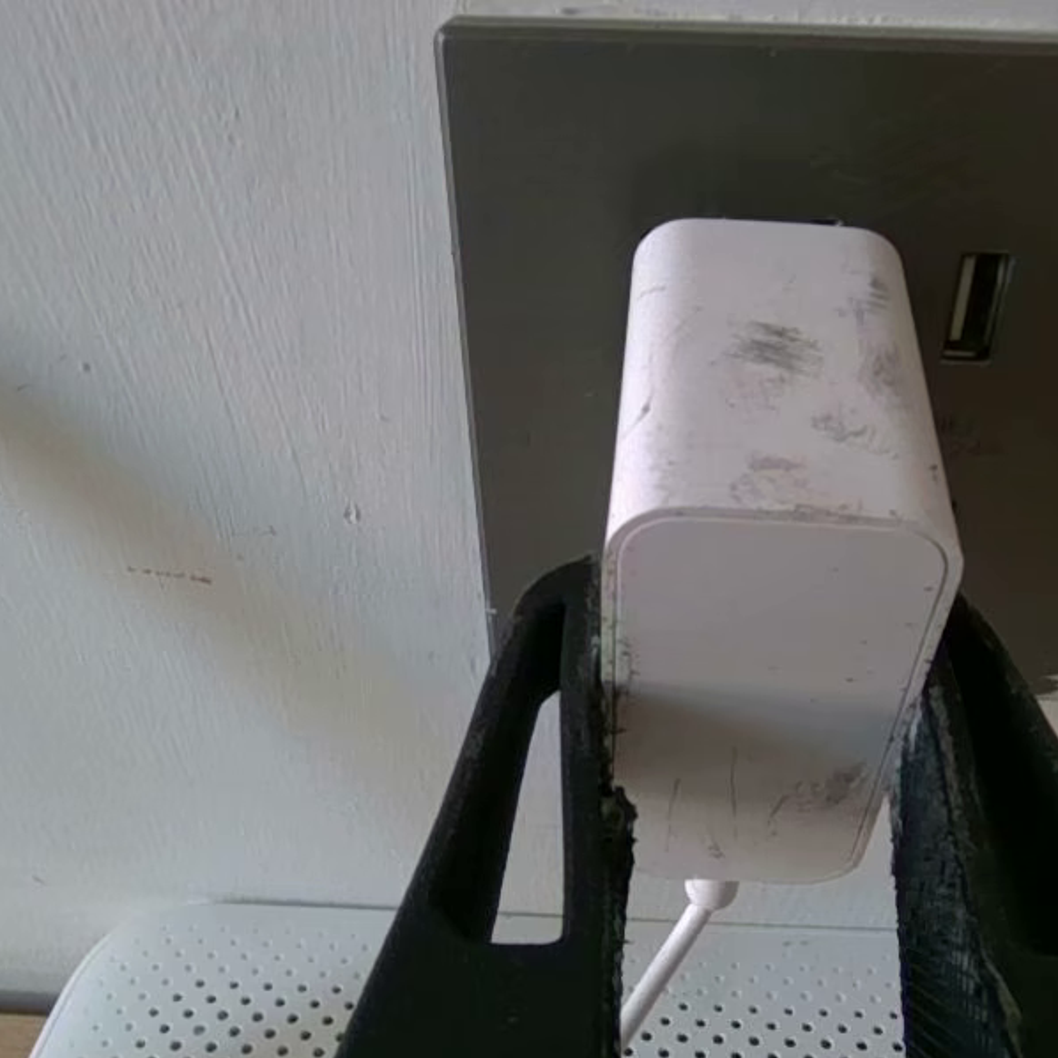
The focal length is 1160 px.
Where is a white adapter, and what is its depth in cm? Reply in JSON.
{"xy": [777, 554], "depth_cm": 9.8}
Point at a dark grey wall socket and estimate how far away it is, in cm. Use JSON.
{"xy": [1044, 161], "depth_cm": 12.1}
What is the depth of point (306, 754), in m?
0.193
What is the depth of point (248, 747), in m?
0.193
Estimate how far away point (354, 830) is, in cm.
20.3
